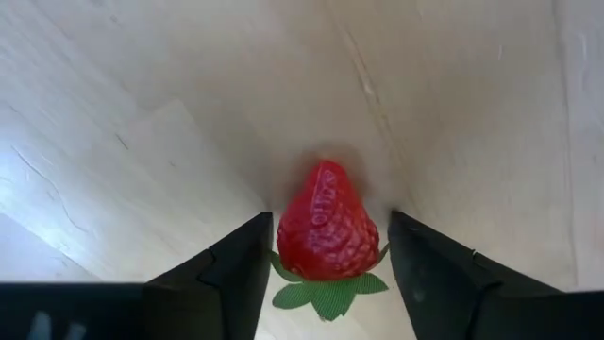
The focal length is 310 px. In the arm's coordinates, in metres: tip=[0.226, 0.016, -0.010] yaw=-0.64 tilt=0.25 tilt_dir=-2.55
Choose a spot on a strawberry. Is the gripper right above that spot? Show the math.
Strawberry: pixel (327, 236)
Going straight down, the gripper lands at: (333, 226)
Error right in the picture: about -0.002 m
Error up in the picture: about 0.011 m, ignoring height (the point only appears below the landing spot because of the viewpoint)
Picture right, in the arm's axes = (cos(yaw), sin(yaw)) = (cos(-0.64), sin(-0.64)) = (0.802, -0.597)
Picture up, in the arm's axes = (-sin(yaw), cos(yaw)) = (0.597, 0.802)
Move = error right * picture right + error up * picture up = -0.002 * (0.802, -0.597) + 0.011 * (0.597, 0.802) = (0.005, 0.010) m
New position = tip + move = (0.226, 0.016) + (0.005, 0.010) = (0.231, 0.026) m
Length of the move = sqrt(0.005^2 + 0.010^2) = 0.011 m
Lined up (within 0.02 m)? 0.011 < 0.02, so yes
